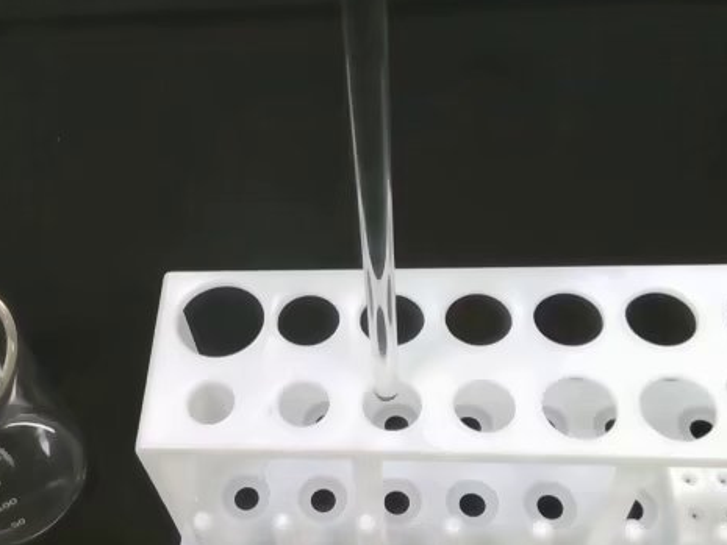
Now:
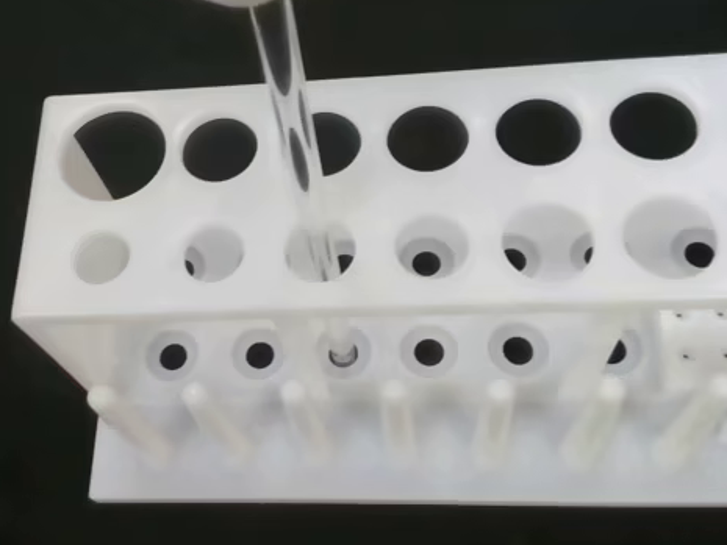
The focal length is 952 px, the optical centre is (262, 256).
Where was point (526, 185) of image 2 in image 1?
[559, 360]
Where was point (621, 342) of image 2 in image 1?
[638, 502]
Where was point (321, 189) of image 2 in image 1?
[395, 355]
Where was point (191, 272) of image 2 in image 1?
[283, 418]
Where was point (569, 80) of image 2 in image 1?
[592, 279]
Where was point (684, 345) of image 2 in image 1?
[692, 506]
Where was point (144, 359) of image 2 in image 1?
[221, 500]
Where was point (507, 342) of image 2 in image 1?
[540, 499]
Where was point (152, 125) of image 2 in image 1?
[252, 299]
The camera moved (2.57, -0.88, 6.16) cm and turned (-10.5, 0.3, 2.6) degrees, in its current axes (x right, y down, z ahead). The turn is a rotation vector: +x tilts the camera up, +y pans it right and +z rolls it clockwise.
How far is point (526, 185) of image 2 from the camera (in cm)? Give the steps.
In image 1: (559, 360)
Lens distortion: small
Corrected for the turn = (559, 360) rotated by (10.5, -0.3, -2.6) degrees = (553, 172)
Disparity in x = 553 - 526 = 27 px
Pixels from centre = 553 - 262 = 291 px
Depth = (focal length * move right - pixels from centre * move ahead) / disparity = (952 * 2.57 - 291 * 6.16) / 27 = (2446.64 - 1792.56) / 27 = 654.08 / 27 = 24.2 cm
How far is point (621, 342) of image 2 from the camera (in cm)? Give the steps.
In image 1: (638, 502)
Lens distortion: small
Corrected for the turn = (638, 502) rotated by (10.5, -0.3, -2.6) degrees = (628, 306)
Disparity in y = 306 - 342 = -36 px
Pixels from centre = 306 - 256 = 50 px
Depth = (focal length * move down - pixels from centre * move ahead) / disparity = (952 * (-0.88) - 50 * 6.16) / (-36) = (-837.76 - 308) / (-36) = -1145.76 / (-36) = 31.8 cm
